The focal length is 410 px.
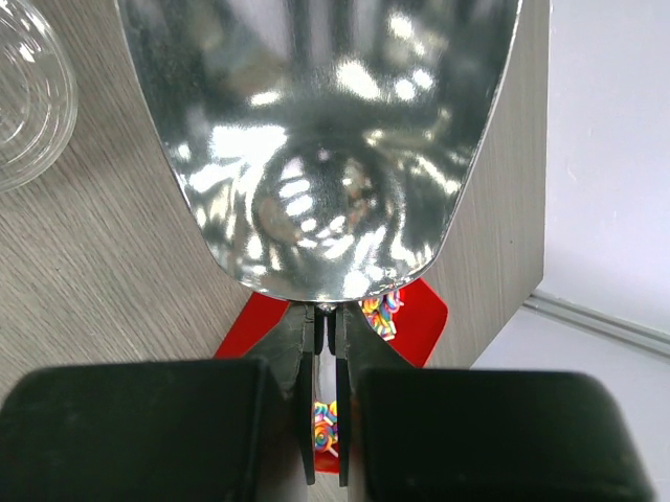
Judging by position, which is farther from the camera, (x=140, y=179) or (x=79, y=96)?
(x=140, y=179)

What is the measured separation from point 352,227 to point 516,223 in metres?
0.55

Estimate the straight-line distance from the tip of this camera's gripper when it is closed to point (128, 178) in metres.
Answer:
0.16

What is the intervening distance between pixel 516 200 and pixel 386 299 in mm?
291

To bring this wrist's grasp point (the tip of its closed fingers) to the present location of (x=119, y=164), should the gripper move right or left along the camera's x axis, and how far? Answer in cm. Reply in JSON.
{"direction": "left", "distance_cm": 11.9}

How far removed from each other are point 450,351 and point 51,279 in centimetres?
48.0

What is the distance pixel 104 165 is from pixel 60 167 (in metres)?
0.02

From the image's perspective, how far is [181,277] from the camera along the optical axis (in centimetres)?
27.2

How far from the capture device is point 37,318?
0.22m

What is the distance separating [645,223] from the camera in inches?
21.97

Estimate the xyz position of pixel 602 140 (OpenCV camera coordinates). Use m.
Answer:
(0.354, -0.147, 0.541)

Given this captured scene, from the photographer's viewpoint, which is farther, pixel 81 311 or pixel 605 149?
pixel 605 149

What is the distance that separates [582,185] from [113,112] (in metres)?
0.61

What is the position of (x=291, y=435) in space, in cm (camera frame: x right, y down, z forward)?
(-0.8, 3.3, 7.4)

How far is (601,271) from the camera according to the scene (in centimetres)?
64.4

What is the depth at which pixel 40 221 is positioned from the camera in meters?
0.21

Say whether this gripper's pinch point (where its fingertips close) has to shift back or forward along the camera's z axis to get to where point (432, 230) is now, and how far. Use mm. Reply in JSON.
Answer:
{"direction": "back", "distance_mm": 40}

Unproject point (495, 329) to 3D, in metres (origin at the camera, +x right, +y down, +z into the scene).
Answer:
(0.253, 0.126, 0.649)

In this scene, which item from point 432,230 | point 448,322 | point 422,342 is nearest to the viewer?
point 432,230

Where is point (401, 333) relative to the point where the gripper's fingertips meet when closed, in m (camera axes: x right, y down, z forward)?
(0.071, 0.069, 0.284)

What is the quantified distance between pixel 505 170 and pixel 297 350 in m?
0.51

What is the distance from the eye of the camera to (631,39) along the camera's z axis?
0.46 meters

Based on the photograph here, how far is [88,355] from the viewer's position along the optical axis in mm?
244

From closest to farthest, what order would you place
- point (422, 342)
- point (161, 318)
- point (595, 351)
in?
point (161, 318) < point (422, 342) < point (595, 351)

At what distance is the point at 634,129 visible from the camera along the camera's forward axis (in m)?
0.51

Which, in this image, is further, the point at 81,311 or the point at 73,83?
the point at 81,311

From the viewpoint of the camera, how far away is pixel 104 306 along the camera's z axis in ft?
0.80
